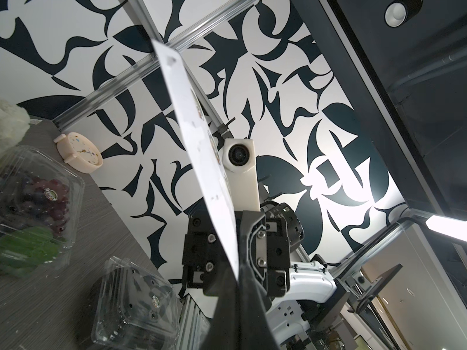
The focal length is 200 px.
How far must the fingertips go to be at the purple grape box at pixel (10,206)?
Answer: 385 millimetres
In the wrist-mounted camera's frame, is an up or a down shift needed to point at the avocado box at pixel (134,302)?
Answer: Down
what's the side-to-side gap from the fingers to the avocado box at pixel (134,302)
Answer: Left: 198 millimetres
How far is it, along the gripper's heading, from the fingertips to the avocado box at pixel (134,302)?
Answer: 170 millimetres
